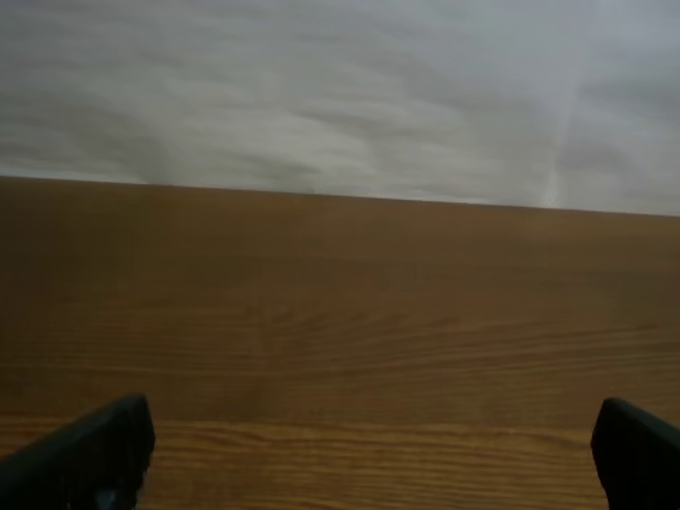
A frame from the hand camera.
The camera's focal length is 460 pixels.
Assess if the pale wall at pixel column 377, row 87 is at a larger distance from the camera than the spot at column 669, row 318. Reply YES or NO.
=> YES
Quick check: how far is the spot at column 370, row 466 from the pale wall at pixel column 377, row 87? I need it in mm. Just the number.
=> 446
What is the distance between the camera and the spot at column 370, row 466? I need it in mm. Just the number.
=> 281
